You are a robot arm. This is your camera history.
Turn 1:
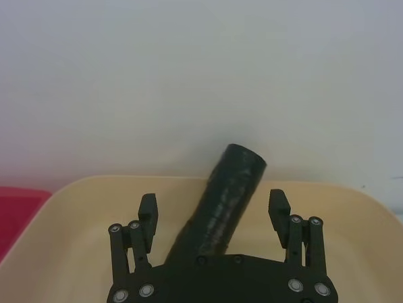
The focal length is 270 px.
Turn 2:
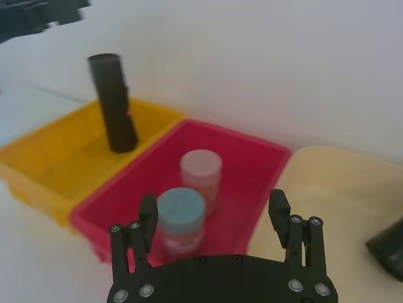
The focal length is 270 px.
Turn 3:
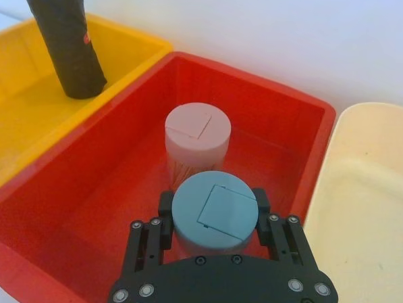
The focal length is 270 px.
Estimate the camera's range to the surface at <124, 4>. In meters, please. 0.345 m
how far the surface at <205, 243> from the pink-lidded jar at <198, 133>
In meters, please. 0.080 m
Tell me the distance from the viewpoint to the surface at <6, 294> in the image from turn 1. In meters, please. 0.204 m
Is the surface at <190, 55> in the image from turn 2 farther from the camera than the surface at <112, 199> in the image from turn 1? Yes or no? yes
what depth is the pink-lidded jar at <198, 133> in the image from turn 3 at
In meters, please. 0.192 m
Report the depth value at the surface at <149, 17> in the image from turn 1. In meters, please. 0.235 m
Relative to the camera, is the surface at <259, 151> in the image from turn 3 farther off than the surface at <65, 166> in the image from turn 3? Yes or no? yes
